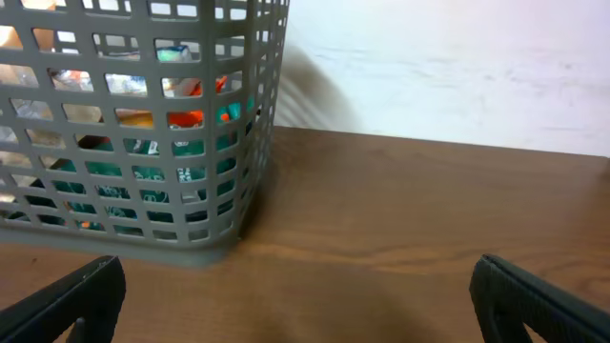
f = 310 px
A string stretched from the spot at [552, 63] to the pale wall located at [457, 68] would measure 6.1 inches.
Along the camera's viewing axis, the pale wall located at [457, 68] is 21.5 inches out.
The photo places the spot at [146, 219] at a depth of 10.2 inches.
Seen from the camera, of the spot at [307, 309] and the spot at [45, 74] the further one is the spot at [307, 309].
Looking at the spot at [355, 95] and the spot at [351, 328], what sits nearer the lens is the spot at [351, 328].
